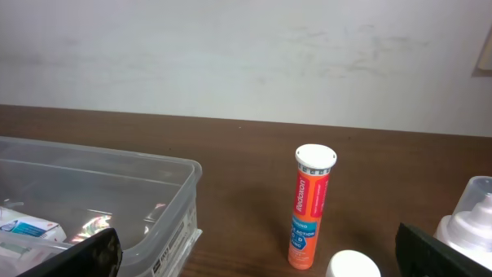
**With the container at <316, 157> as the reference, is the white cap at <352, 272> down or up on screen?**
down

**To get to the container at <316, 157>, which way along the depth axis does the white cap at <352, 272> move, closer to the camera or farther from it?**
farther

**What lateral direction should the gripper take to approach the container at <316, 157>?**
right

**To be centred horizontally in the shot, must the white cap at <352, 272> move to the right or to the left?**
left

